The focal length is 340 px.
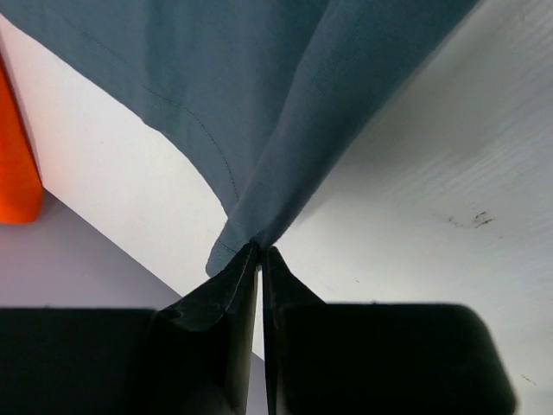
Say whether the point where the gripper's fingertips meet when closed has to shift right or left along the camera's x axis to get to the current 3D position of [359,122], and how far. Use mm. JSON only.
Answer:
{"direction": "right", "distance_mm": 42}

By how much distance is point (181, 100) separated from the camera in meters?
0.18

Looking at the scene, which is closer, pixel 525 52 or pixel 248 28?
pixel 525 52

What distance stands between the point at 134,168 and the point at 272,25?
6.31 inches

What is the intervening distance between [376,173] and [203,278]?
203 mm

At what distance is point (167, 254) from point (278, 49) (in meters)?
0.23

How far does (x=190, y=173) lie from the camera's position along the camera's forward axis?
22.2 cm

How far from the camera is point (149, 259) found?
34.1 centimetres

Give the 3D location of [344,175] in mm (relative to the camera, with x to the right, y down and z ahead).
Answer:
(35, -18, 166)

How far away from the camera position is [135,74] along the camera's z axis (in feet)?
0.61

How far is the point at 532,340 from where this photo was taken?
0.568 feet

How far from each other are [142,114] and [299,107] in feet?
0.35

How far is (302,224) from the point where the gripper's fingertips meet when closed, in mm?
58

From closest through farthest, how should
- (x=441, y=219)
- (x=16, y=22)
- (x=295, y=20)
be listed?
(x=295, y=20) < (x=441, y=219) < (x=16, y=22)

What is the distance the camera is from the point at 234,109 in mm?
173

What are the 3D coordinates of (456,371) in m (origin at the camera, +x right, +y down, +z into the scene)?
(0.017, 0.014, 0.030)

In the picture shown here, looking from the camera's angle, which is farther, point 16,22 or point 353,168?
point 16,22

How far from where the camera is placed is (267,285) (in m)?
0.10

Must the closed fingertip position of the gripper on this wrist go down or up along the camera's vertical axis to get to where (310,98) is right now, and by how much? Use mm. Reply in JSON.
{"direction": "up", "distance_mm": 65}

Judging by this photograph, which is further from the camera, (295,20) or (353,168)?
(353,168)

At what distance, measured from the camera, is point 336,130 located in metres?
0.15

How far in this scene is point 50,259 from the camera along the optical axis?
0.38 m

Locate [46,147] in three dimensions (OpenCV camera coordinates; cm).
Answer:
(-20.2, -5.8, 29.7)

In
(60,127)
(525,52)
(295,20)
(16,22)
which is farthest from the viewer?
(60,127)

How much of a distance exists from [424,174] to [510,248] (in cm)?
5.1

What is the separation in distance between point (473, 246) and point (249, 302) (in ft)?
0.40

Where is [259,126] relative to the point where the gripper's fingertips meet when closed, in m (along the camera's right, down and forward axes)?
(-0.001, -0.061, 0.021)
